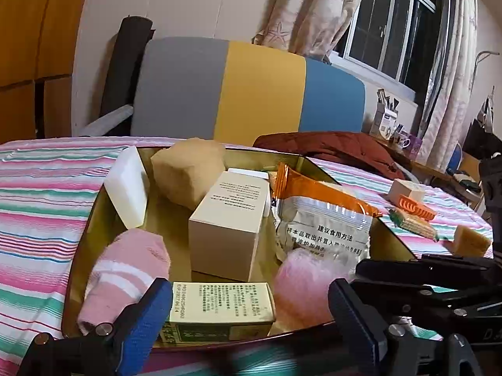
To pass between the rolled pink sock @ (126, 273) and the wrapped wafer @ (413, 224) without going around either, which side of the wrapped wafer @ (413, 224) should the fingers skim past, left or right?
left
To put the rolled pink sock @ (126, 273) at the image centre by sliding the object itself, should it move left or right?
right
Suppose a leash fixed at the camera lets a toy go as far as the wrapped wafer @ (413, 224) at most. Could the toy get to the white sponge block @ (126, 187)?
yes
